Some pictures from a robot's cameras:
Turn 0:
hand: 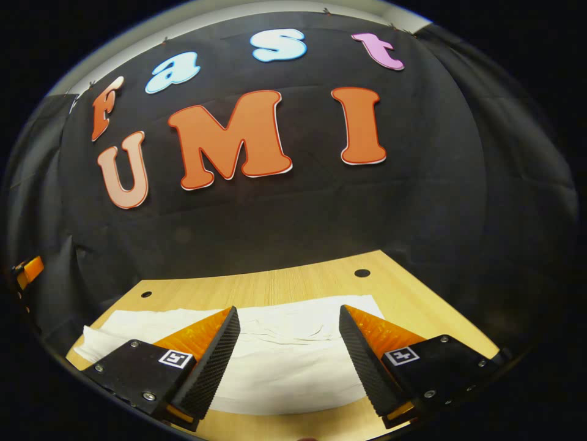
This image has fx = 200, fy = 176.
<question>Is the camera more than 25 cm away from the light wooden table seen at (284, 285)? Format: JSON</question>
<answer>{"answer": true}</answer>
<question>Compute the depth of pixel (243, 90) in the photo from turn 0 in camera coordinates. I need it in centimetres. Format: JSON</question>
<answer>{"answer_cm": 49.2}</answer>
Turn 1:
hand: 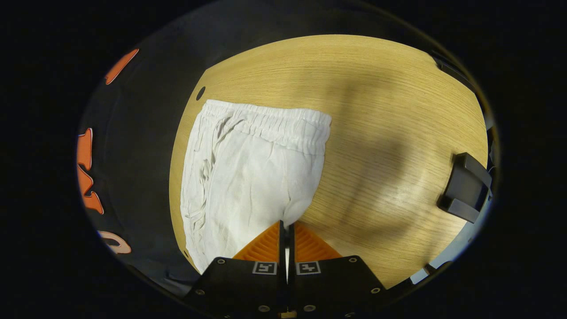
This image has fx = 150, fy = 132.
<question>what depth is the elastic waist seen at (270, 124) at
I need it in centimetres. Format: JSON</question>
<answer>{"answer_cm": 16.3}</answer>
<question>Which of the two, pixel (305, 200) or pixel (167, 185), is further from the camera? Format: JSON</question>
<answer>{"answer": "pixel (167, 185)"}</answer>
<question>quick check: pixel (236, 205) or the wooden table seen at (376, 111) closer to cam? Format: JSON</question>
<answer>{"answer": "wooden table seen at (376, 111)"}</answer>
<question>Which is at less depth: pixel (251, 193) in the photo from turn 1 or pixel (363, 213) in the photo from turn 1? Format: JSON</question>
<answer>{"answer": "pixel (363, 213) in the photo from turn 1"}</answer>
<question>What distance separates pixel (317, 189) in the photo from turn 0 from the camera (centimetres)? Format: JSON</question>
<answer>{"answer_cm": 63.6}</answer>
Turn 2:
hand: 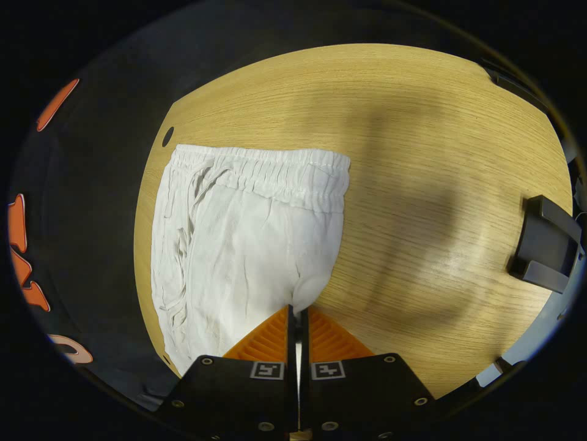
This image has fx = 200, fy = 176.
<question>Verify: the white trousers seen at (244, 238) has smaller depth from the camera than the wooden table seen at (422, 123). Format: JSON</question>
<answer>{"answer": false}</answer>
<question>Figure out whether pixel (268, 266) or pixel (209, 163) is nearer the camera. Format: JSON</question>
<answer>{"answer": "pixel (268, 266)"}</answer>
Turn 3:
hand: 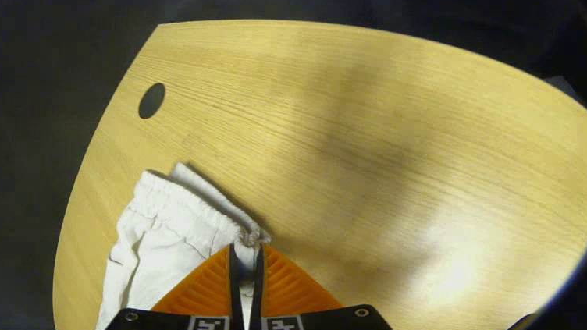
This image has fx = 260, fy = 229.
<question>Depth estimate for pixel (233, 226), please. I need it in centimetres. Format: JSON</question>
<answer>{"answer_cm": 16.2}</answer>
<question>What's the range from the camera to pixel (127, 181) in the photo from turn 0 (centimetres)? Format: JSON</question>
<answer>{"answer_cm": 52.4}</answer>
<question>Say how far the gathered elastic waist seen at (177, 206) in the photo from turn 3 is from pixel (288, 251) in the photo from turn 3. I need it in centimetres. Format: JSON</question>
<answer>{"answer_cm": 9.5}</answer>
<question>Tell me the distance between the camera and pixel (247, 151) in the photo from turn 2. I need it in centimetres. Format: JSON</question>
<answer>{"answer_cm": 18.4}</answer>
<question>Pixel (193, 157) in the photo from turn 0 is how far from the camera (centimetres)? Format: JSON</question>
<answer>{"answer_cm": 54.6}</answer>
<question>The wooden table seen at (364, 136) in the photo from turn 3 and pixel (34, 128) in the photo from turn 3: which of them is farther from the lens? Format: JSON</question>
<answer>{"answer": "pixel (34, 128) in the photo from turn 3"}</answer>
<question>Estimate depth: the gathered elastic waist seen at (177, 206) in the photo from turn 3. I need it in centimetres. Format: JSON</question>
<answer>{"answer_cm": 18.0}</answer>
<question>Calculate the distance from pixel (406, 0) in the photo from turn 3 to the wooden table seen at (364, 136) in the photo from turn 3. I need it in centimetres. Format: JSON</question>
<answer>{"answer_cm": 41.5}</answer>
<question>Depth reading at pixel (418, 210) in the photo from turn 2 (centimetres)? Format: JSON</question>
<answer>{"answer_cm": 10.6}</answer>
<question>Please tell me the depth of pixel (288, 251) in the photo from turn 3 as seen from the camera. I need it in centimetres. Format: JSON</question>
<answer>{"answer_cm": 17.4}</answer>
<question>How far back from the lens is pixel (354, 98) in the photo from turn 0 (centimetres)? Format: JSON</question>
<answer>{"answer_cm": 53.1}</answer>
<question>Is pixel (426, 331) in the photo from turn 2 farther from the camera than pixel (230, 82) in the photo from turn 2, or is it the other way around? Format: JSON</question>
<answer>{"answer": "pixel (230, 82) in the photo from turn 2"}</answer>
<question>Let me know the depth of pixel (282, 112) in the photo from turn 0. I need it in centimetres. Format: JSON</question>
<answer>{"answer_cm": 53.3}</answer>
